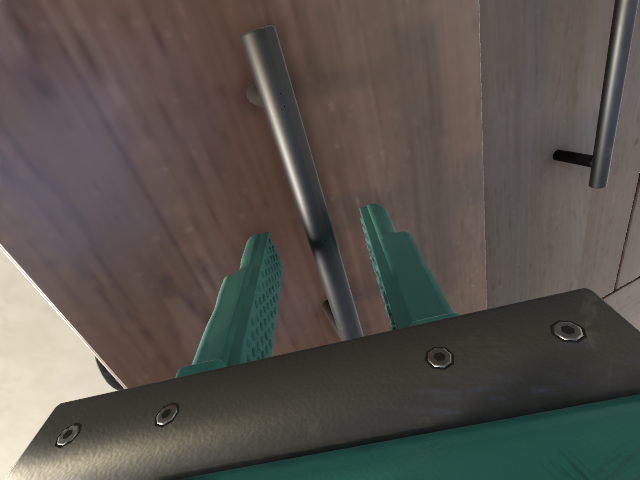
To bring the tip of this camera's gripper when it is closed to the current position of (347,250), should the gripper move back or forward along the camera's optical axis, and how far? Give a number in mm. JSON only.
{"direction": "forward", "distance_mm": 48}

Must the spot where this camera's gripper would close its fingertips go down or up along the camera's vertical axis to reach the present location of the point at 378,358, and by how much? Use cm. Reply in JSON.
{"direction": "down", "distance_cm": 2.2}

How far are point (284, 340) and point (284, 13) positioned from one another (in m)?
0.174

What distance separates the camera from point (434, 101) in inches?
7.16

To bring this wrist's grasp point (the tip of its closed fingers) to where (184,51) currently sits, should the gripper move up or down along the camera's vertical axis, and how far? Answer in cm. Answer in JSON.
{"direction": "up", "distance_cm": 7.5}

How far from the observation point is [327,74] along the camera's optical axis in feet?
0.515

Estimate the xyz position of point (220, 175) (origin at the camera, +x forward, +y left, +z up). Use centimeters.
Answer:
(15.8, 4.7, 3.0)

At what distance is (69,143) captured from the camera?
0.133m

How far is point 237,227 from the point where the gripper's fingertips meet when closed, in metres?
0.046

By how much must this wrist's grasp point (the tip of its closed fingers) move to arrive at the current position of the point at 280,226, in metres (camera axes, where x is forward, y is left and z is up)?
(0.026, 0.021, 0.006)

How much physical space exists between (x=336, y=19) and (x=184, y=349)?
7.26 inches

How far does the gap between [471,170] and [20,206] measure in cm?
23.0

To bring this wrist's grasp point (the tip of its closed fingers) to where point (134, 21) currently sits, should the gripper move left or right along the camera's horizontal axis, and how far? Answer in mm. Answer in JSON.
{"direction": "left", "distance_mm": 69}

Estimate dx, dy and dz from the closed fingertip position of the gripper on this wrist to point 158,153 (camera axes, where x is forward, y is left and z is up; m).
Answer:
(-0.008, 0.070, 0.037)

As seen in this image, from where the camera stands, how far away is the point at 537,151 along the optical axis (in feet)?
0.957

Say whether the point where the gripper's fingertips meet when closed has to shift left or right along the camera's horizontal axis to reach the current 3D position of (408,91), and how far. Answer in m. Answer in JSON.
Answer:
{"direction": "right", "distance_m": 0.046}

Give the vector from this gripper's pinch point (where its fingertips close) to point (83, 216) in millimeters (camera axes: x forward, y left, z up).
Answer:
(-8, 102, 9)

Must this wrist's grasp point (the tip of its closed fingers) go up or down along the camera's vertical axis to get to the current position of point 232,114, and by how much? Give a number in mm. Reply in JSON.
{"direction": "up", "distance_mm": 55}

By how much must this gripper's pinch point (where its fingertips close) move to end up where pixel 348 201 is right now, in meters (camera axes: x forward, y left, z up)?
(0.035, -0.016, 0.021)

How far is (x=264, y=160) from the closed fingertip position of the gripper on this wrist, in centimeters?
4.7
